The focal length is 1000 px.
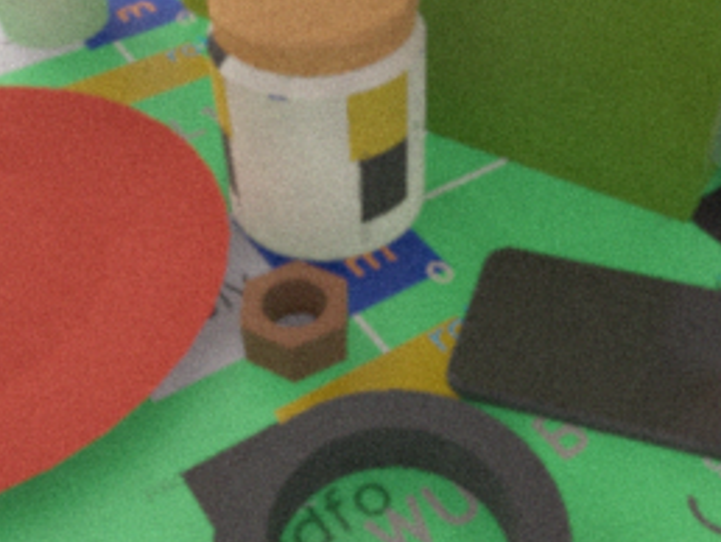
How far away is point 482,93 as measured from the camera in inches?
17.20

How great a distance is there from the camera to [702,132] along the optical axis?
0.388 metres

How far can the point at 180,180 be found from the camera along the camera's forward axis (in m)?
0.432

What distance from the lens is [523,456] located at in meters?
0.314

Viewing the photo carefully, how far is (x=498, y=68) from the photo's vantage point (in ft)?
1.389

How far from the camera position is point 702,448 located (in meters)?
0.334

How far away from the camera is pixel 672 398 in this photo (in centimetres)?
34.7
